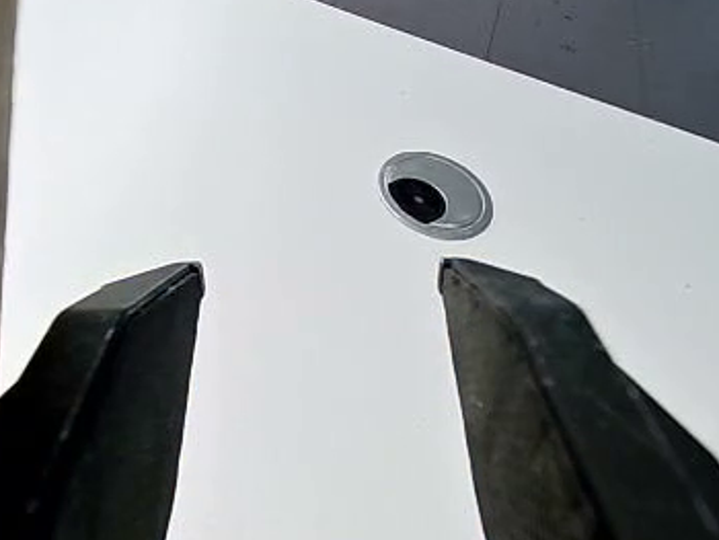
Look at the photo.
Query: i need the depth for the round grommet at (438,196)
Report lengths in cm. Return JSON.
Result: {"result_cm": 31.6}
Query: Compared with point (594,105), is point (276,157) farther from the camera? Return JSON.
Result: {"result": false}
Query: delta depth point (553,216) vs point (323,389)? Report lengths in cm. Return JSON.
Result: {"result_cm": 9.4}
Query: From the camera, how far is point (204,142)? Report lengths in cm. Return JSON.
Result: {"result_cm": 29.7}
Query: So how far away from us is point (627,247) in this picture? Report lengths in cm. Return JSON.
Result: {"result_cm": 32.7}
Query: How far is point (130,136) from where the picture was taken? Report lengths in cm. Return JSON.
Result: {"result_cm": 28.8}
